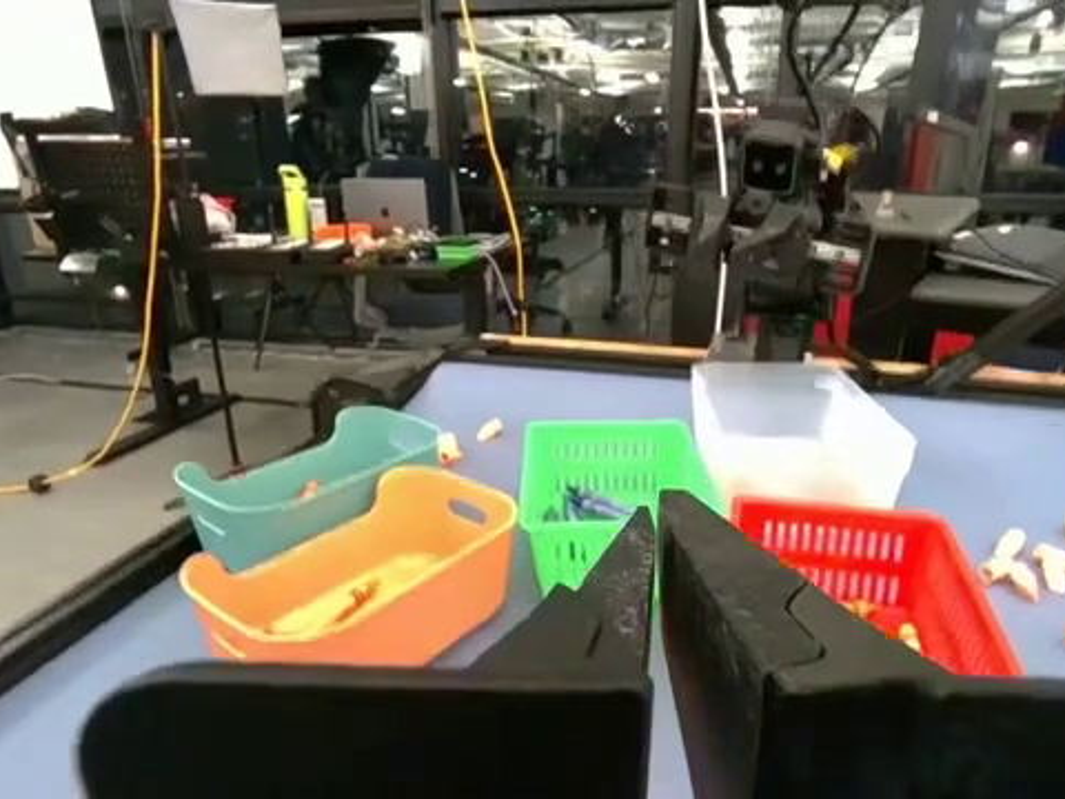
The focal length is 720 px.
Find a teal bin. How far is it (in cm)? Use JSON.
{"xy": [258, 518], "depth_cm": 38.9}
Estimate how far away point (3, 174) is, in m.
3.662
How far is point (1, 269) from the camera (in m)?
4.007
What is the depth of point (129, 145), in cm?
208.3
